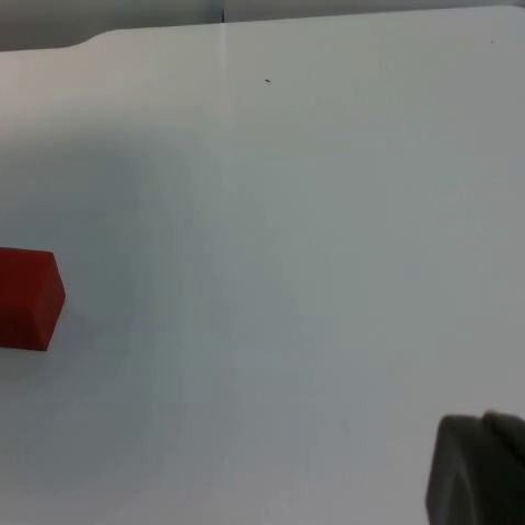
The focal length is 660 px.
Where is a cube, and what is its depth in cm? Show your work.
Location: (12, 296)
Opposite edges: (6, 347), (16, 248)
Apparent size = √((16 − 6)² + (347 − 248)²) = 100 px
Actual size ≈ 6.8 cm
Distance = focal length × actual size / apparent size = 660 × 6.8 / 100 = 44.9 cm
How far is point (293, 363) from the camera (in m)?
0.45
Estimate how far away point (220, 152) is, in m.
0.59
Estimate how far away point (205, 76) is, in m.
0.67
